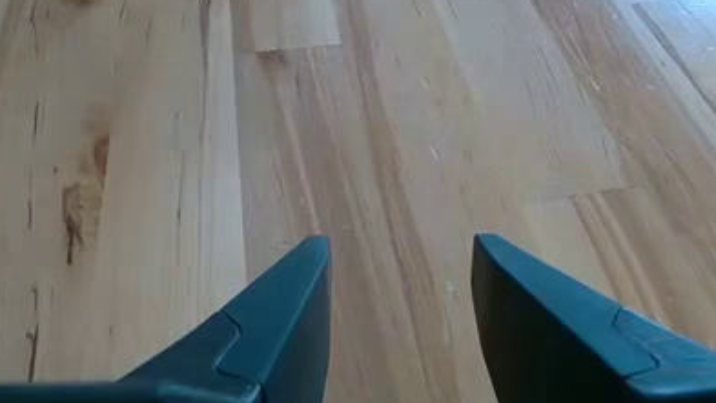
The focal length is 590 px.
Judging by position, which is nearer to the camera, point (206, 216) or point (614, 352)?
point (614, 352)

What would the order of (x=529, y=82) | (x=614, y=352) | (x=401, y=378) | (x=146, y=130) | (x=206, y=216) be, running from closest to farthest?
(x=614, y=352)
(x=401, y=378)
(x=206, y=216)
(x=146, y=130)
(x=529, y=82)

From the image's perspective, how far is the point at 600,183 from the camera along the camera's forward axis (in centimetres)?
19.8

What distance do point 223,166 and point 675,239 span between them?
147 millimetres

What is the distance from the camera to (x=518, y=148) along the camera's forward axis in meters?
0.207

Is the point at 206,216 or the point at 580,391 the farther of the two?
the point at 206,216

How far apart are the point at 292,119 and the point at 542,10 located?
12.7 cm

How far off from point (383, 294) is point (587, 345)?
4.22 inches

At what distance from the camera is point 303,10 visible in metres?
0.251

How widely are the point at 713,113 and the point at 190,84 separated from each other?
0.197 m

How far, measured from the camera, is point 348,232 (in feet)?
0.602

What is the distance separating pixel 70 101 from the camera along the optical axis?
213 millimetres

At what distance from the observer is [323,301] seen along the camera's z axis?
8.9 centimetres

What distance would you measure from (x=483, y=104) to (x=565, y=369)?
0.160 metres

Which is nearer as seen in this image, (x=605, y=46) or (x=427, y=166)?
(x=427, y=166)

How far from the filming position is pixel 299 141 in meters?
0.205

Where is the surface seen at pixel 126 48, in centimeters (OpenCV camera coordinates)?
(-9.3, -6.2, 23.1)

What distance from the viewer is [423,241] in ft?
0.598

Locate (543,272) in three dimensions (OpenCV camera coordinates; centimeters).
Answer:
(2.7, 1.0, 8.8)

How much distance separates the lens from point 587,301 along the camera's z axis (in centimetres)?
7.8

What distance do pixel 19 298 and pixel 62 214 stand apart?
2.9 centimetres

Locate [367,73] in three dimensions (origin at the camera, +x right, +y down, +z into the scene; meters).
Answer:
(0.003, -0.050, 0.227)

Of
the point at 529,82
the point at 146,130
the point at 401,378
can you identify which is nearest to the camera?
the point at 401,378
